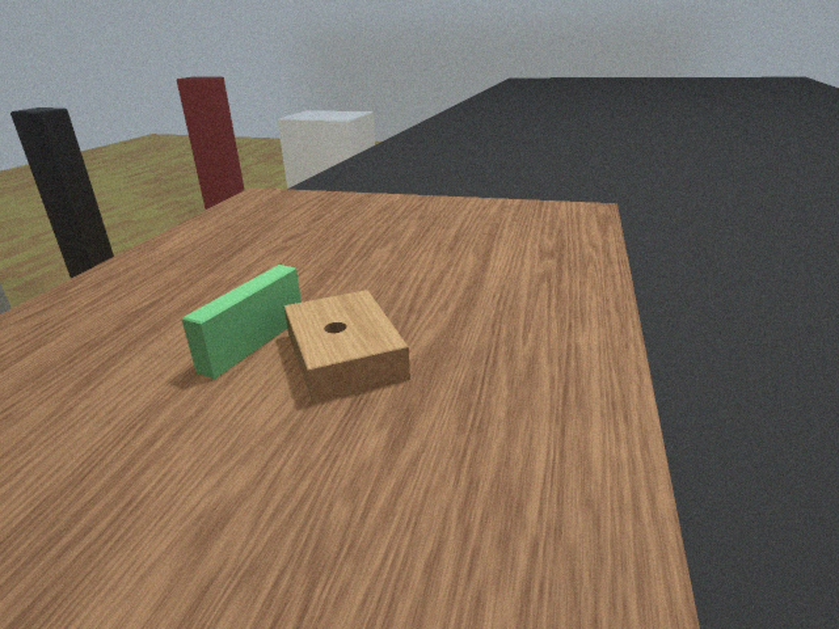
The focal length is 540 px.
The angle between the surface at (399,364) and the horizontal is 90°.
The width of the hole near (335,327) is 10 millimeters.
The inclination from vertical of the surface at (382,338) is 90°.
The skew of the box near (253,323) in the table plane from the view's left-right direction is 63°.
